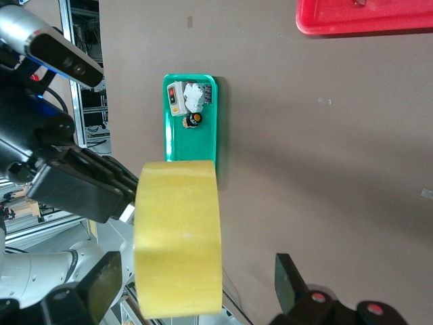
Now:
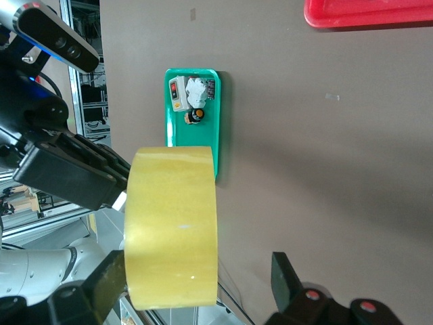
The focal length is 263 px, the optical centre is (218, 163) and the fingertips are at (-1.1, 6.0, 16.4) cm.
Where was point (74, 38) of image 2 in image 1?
[79, 57]
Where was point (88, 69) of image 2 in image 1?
[93, 84]
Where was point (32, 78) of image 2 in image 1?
[40, 95]
